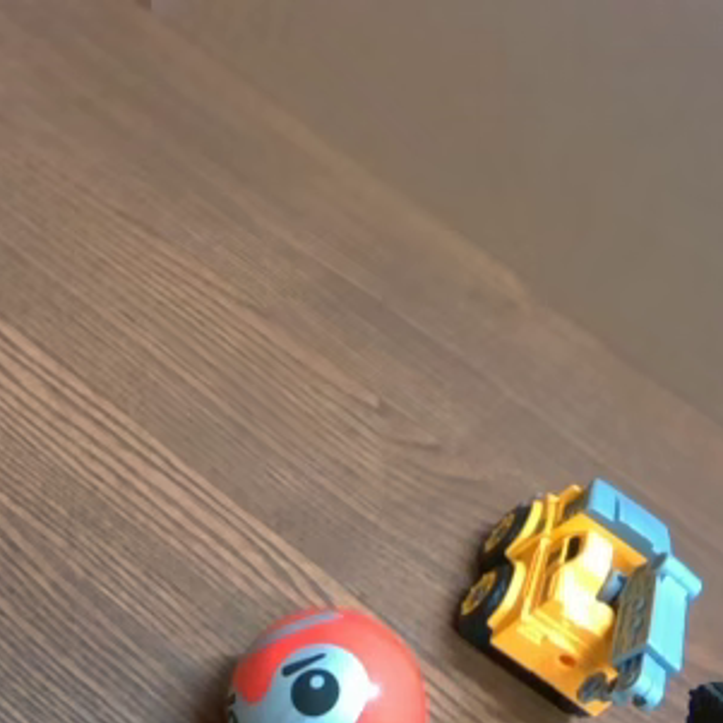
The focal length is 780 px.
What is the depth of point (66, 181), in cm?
41.3
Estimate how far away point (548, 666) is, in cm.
28.5
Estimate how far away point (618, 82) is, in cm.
50.7
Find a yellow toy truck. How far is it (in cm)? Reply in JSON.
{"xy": [580, 599], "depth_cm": 28.0}
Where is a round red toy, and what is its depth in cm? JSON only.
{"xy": [330, 700], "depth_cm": 20.7}
